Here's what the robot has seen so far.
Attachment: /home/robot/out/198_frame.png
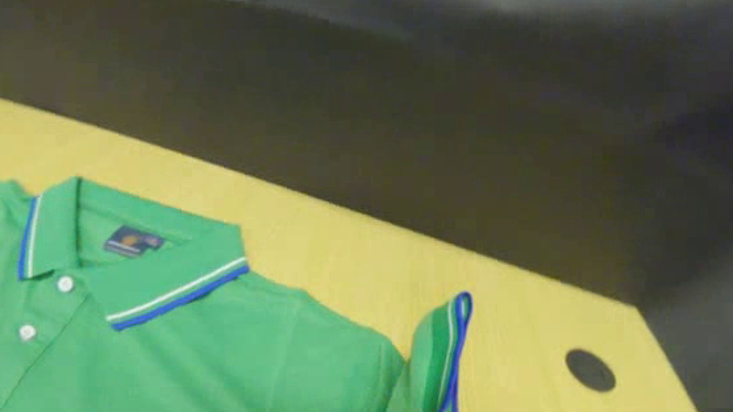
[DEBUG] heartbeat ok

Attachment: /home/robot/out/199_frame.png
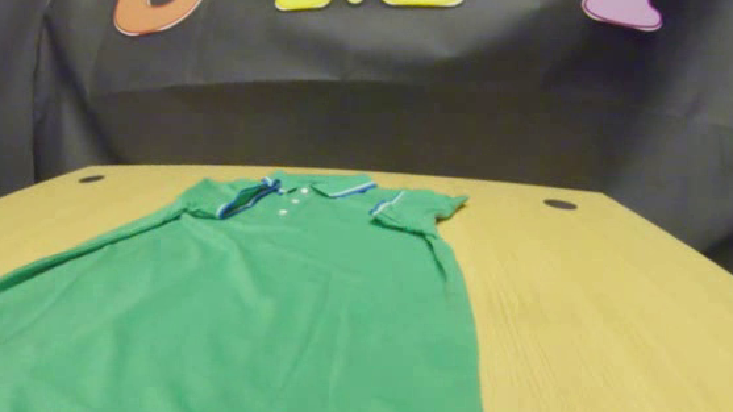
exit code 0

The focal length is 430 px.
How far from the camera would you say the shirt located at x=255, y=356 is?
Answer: 22.0 centimetres
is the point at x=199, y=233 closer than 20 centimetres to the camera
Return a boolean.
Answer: false
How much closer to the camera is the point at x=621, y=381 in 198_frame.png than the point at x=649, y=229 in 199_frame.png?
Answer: 22.4 centimetres
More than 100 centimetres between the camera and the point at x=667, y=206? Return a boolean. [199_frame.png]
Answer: false
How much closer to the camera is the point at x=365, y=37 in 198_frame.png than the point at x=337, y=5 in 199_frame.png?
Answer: 39.4 centimetres
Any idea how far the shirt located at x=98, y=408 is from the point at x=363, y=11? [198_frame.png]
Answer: 33.5 centimetres
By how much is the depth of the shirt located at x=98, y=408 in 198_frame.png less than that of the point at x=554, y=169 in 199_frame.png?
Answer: 58.3 centimetres
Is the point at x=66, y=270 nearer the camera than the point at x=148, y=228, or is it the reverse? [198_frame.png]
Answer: the point at x=66, y=270
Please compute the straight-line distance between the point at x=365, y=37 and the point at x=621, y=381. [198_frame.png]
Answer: 38.8 centimetres
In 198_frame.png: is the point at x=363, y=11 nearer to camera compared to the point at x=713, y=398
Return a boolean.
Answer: true
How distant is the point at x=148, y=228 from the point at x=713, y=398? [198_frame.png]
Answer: 66.3 centimetres
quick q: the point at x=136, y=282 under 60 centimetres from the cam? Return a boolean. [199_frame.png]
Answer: true
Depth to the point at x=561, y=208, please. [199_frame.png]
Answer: 59.4 centimetres
